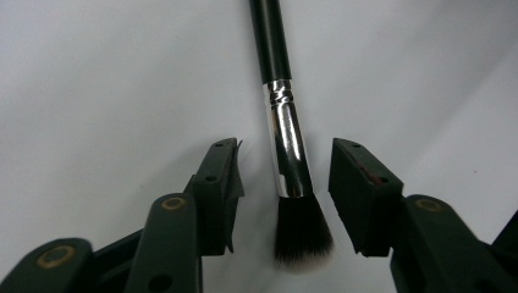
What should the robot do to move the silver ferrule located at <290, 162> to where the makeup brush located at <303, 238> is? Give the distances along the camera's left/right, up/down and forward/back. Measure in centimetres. Right 1 centimeter, down 3 centimeters, back 0 centimeters.
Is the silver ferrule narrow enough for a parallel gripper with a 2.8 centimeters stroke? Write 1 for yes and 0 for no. 1
